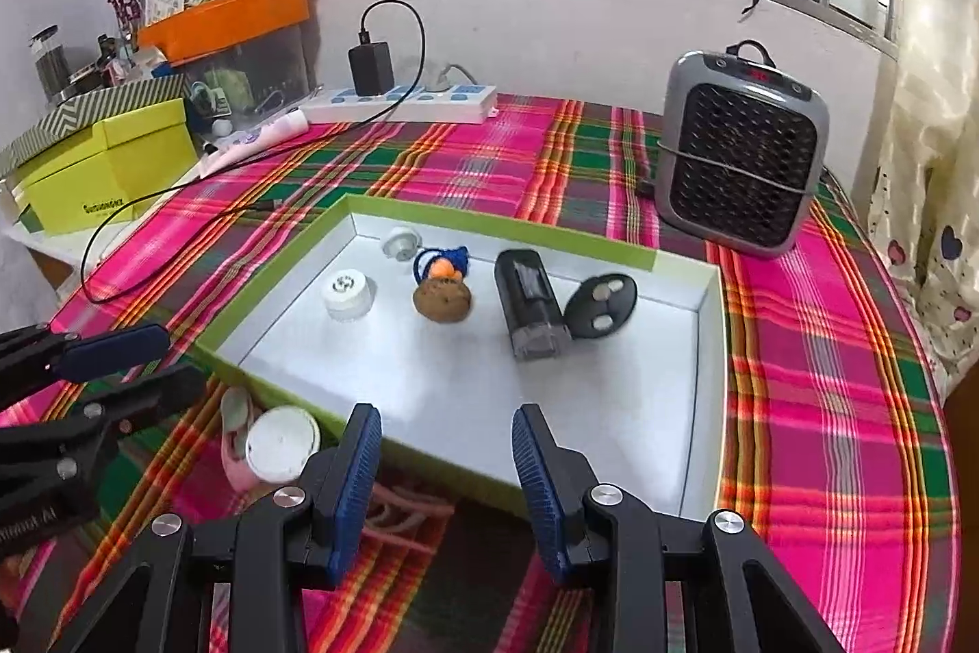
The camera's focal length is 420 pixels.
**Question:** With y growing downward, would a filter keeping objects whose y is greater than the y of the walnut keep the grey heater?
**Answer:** No.

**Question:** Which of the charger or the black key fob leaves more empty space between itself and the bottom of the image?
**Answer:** The charger.

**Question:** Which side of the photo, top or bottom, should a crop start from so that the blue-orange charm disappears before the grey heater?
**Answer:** Bottom.

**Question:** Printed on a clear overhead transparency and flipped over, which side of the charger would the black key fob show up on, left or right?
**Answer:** Left.

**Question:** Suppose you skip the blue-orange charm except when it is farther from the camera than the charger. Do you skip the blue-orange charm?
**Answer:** Yes.

